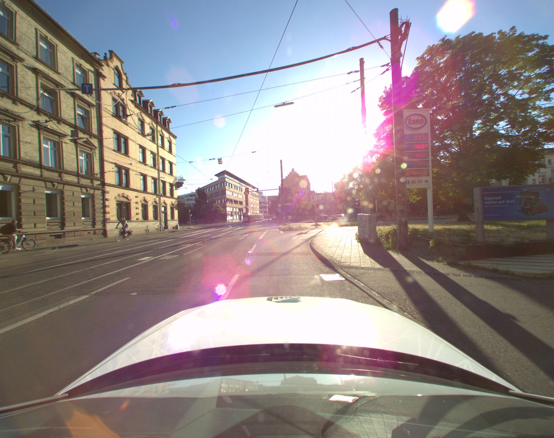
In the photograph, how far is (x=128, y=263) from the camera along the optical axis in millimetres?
7582

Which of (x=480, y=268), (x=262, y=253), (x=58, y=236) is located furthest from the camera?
(x=58, y=236)

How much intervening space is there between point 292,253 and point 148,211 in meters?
24.4

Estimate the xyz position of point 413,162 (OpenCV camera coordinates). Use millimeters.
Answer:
(7669, -3146, 11999)

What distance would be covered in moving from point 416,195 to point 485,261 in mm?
16362

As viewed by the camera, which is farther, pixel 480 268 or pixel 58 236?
pixel 58 236

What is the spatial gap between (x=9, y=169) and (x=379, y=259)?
2039cm

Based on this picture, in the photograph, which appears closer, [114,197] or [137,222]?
[114,197]

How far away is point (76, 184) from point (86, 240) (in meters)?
4.56

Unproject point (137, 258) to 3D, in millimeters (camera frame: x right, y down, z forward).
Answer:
(-5929, 1653, 8593)

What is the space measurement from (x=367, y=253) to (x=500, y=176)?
42.1ft

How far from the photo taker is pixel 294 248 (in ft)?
33.2

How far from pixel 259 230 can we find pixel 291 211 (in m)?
35.4

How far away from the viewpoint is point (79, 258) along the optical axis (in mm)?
9068

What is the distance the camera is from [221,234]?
20.8 m

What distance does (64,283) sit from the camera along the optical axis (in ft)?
17.4

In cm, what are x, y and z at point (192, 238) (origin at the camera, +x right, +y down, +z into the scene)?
(-710, 168, 1666)

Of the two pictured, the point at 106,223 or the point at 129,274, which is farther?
the point at 106,223

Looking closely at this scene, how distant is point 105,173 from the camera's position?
63.3ft

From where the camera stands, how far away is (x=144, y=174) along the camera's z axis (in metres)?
25.6

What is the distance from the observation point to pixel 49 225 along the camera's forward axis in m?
14.5

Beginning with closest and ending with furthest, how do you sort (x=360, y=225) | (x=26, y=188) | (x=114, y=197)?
(x=360, y=225) < (x=26, y=188) < (x=114, y=197)

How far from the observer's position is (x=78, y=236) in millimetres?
16516
